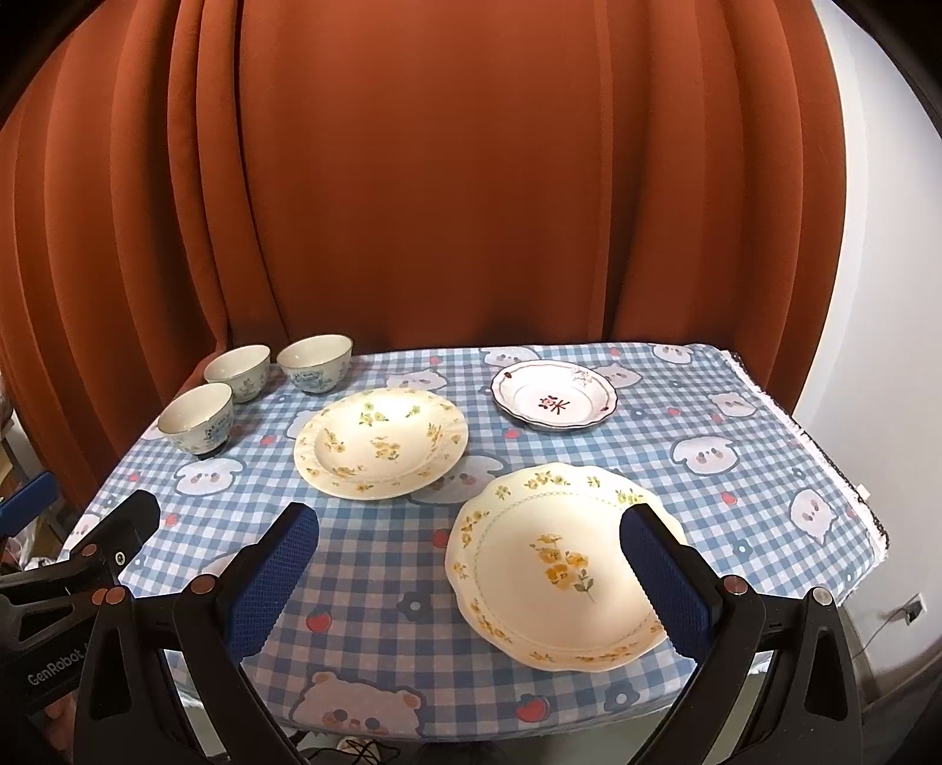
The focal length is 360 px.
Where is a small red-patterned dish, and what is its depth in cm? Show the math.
Position in the image: (553, 394)
Edges: (492, 383), (616, 406)
Span in pixels = √((616 − 492)² + (406 − 383)²) = 126 px
Actual span ≈ 17.5 cm
Depth = focal length × actual span / span in pixels = 360 × 17.5 / 126 = 50.0 cm
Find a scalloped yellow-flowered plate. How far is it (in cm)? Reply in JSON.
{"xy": [560, 558], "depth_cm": 29.9}
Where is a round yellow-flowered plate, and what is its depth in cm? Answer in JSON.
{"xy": [380, 442], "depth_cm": 44.3}
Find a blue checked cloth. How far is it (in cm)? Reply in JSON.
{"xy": [377, 565], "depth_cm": 30.2}
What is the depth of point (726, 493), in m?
0.35
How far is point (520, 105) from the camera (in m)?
0.42
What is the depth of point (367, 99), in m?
0.40
